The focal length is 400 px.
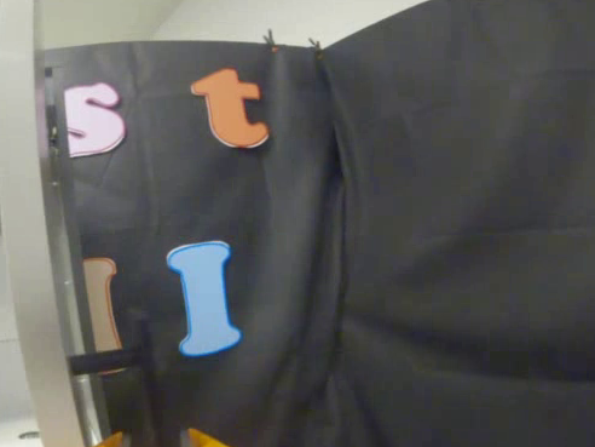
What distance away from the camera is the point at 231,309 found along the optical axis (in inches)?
33.97

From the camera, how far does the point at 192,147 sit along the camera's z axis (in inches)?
33.16

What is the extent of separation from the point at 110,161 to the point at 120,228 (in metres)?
0.165

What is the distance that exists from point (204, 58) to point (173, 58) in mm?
82

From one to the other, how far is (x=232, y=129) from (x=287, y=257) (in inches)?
14.06

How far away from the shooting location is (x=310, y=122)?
988mm

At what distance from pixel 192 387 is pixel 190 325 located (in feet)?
0.550

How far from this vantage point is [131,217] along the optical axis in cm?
75.9

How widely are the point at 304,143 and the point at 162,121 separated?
34.4cm

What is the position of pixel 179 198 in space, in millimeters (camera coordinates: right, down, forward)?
(-246, -65, 815)

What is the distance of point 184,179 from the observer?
2.703 feet

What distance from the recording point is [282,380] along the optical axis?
0.903 m

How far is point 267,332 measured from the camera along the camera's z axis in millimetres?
888

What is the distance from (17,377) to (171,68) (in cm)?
84.1

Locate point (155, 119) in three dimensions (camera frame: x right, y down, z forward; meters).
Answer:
(-0.292, -0.270, 0.807)

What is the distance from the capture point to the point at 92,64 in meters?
0.753

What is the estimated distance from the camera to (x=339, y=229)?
0.993 metres

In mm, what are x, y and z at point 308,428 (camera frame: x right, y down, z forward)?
(73, 612, 944)
